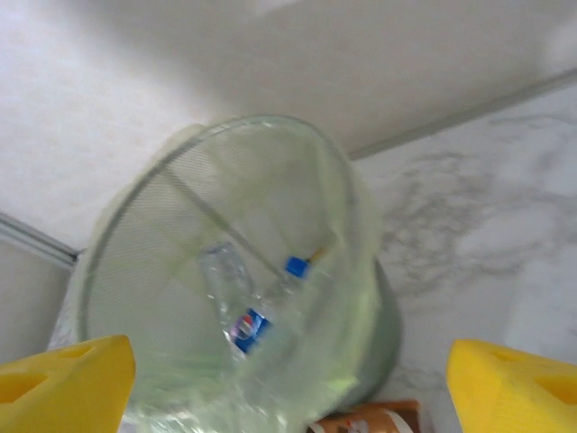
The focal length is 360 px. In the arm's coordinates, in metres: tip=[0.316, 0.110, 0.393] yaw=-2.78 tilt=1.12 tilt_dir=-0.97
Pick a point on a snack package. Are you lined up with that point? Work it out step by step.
Snack package: pixel (389, 417)
Going straight down, the gripper lands: below the picture
Gap right in the picture ≈ -0.047 m
Gap up in the picture ≈ 0.026 m
Picture right, in the arm's axes = (cos(yaw), sin(yaw)) = (cos(-2.78), sin(-2.78)) = (-0.935, -0.354)
Picture up, in the arm's axes = (-sin(yaw), cos(yaw)) = (0.354, -0.935)
Move = gap right × picture right + gap up × picture up = -0.047 × (-0.935, -0.354) + 0.026 × (0.354, -0.935) = (0.053, -0.008) m
New position = tip + move = (0.316, 0.110) + (0.053, -0.008) = (0.369, 0.102) m
Distance to move = √(0.053² + (-0.008)²) = 0.054 m
Lined up (within 0.02 m)? 0.054 ≥ 0.02, so no
